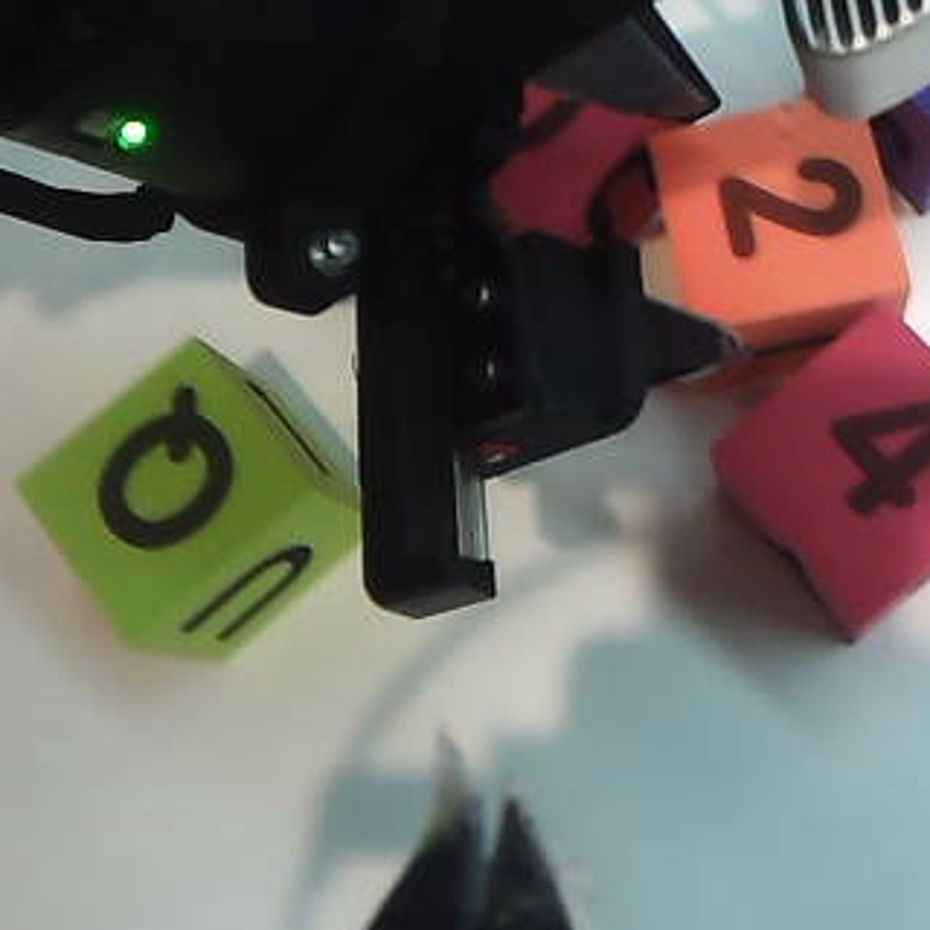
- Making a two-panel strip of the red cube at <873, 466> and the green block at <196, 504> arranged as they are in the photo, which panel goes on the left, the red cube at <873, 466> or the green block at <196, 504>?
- the green block
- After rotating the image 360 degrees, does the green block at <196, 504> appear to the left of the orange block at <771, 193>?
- yes
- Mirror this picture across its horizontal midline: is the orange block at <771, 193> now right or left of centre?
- right
